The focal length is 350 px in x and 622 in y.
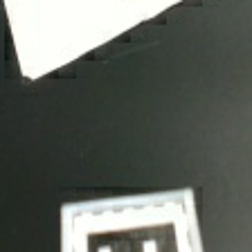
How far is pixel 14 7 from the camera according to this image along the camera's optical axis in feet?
0.521

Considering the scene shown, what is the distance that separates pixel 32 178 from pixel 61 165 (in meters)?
0.010

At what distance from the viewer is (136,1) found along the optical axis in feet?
0.532

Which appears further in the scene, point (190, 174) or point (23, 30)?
point (23, 30)

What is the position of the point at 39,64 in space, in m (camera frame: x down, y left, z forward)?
(-0.014, 0.036, 0.145)

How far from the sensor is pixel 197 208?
0.118 metres

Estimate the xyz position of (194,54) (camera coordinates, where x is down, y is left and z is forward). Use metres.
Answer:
(-0.017, -0.028, 0.148)

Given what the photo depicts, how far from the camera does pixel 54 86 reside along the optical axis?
14.0 cm

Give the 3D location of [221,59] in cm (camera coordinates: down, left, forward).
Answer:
(-1.5, -3.9, 14.7)

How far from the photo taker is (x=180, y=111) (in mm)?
135

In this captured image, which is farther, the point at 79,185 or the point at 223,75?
the point at 223,75

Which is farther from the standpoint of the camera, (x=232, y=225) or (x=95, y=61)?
(x=95, y=61)

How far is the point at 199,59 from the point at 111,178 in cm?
5.0

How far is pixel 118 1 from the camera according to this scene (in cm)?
16.2

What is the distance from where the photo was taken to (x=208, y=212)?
11.8 cm

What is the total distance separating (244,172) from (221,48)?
0.123 ft

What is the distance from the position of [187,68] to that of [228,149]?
27 millimetres

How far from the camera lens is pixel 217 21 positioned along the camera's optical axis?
157 millimetres

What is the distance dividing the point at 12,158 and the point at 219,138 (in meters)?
0.075

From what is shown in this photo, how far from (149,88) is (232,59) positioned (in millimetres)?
36

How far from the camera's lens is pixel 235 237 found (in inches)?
4.48
